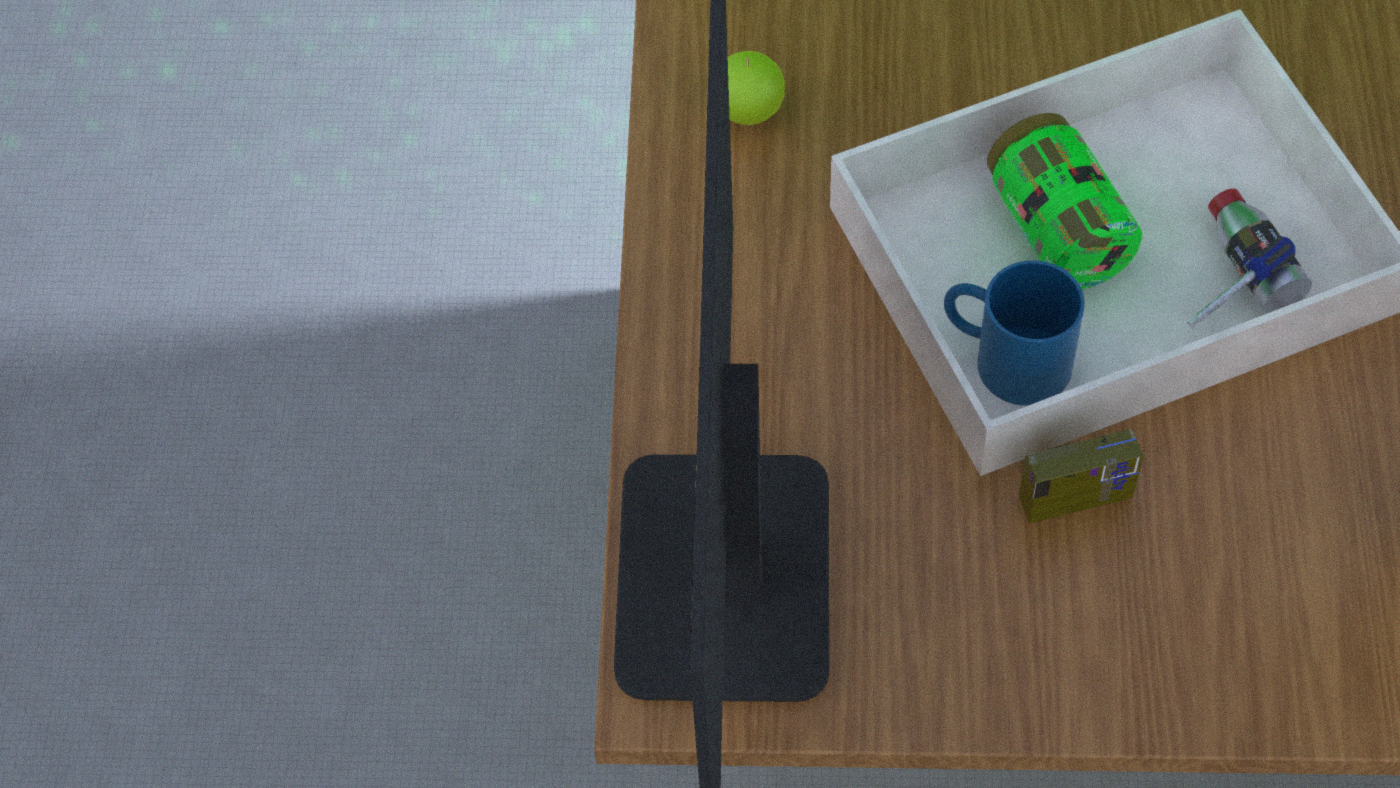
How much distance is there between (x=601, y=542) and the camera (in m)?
2.77

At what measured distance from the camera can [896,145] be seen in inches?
81.62

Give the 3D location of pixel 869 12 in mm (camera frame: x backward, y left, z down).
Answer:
(-2239, -159, -358)

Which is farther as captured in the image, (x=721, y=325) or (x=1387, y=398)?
(x=1387, y=398)

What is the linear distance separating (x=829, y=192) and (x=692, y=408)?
254mm

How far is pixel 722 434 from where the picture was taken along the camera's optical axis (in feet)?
5.53

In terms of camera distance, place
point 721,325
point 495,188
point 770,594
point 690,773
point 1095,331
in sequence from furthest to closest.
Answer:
point 495,188 > point 690,773 > point 1095,331 > point 770,594 > point 721,325

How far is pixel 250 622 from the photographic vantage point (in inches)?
107.47

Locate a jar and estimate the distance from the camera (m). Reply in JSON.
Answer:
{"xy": [1063, 199], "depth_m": 2.013}

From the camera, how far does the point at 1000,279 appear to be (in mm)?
1964

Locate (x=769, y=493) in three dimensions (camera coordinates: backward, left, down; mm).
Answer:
(-1960, -57, 82)

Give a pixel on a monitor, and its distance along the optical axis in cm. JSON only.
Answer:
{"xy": [727, 500], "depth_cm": 176.7}

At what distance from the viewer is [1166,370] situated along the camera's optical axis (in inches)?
76.94

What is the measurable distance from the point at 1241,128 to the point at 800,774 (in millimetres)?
886

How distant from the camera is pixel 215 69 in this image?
316.0 cm

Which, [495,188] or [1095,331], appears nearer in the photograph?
[1095,331]

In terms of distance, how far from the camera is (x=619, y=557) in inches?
76.19

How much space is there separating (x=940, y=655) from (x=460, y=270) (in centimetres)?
124.6

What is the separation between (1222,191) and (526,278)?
1.12 meters
